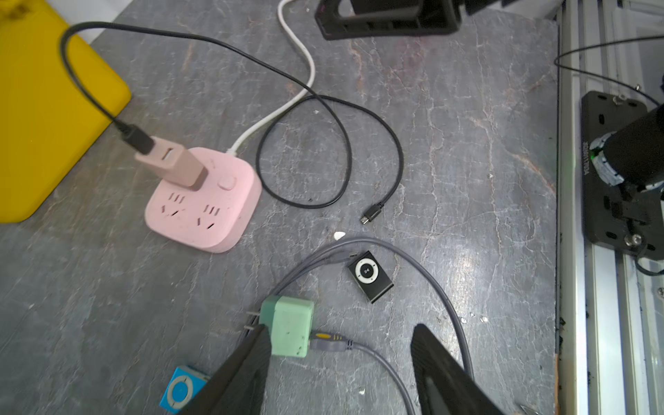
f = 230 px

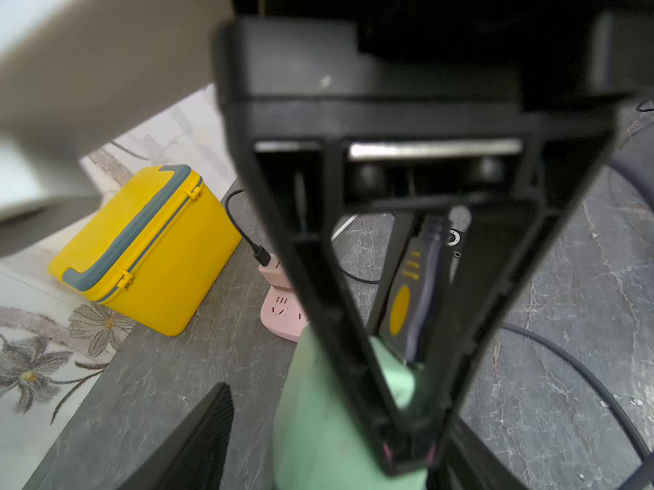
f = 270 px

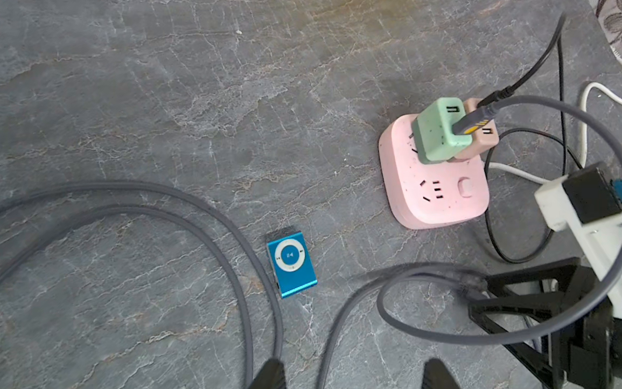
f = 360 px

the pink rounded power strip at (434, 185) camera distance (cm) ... 31.3
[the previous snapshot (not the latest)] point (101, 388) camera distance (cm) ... 41.3
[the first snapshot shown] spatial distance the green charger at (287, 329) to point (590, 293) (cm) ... 30.0
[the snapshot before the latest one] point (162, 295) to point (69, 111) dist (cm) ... 40.0
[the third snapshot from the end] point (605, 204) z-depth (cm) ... 25.5
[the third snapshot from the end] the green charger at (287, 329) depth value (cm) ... 20.0
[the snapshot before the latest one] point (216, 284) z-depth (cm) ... 45.9
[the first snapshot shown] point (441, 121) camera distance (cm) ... 31.4
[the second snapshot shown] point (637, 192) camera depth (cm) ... 31.5
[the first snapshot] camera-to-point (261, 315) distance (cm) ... 20.1
